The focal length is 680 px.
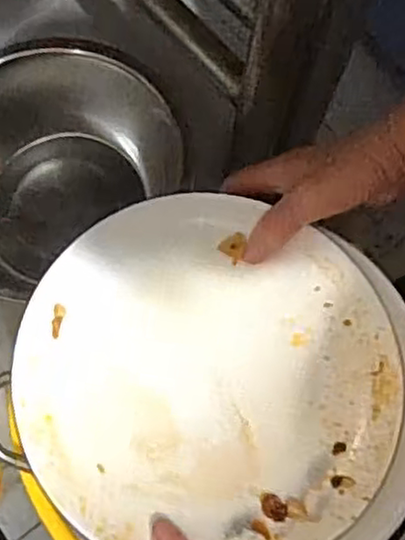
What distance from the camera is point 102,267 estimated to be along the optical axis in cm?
45.7

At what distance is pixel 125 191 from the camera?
0.73 meters

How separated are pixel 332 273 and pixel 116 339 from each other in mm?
152

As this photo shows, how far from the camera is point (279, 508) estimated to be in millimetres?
422

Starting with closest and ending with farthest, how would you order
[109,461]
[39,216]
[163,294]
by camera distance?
[109,461]
[163,294]
[39,216]

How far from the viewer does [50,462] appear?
0.41 meters

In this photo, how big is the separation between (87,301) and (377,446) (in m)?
0.21

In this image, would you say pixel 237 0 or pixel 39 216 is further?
pixel 39 216

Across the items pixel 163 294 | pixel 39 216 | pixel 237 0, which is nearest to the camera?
pixel 163 294

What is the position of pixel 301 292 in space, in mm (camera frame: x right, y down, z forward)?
(66, 16, 468)

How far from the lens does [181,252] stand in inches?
18.42

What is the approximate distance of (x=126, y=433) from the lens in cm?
43.1

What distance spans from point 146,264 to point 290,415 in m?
0.14

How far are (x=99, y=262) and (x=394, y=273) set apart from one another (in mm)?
483

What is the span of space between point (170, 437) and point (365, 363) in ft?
0.44

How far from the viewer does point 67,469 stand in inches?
16.25

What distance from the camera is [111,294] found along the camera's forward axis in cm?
45.6

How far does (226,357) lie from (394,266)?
439mm

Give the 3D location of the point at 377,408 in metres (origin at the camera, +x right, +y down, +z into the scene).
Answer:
(0.110, 0.089, 0.443)

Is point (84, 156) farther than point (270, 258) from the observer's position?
Yes

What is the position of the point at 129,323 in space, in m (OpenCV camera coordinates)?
(-0.050, 0.036, 0.455)

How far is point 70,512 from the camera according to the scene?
40.3cm

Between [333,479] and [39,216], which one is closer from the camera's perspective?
[333,479]
